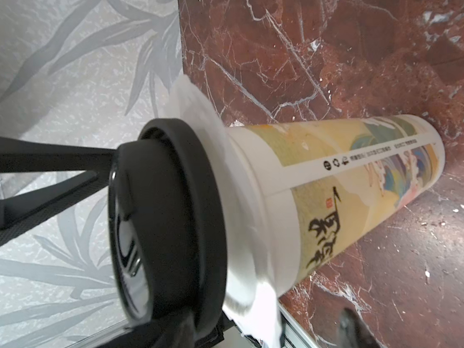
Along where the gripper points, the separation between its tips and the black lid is 1.1cm.
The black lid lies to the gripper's left.
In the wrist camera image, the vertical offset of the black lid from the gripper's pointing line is 3.2cm up.
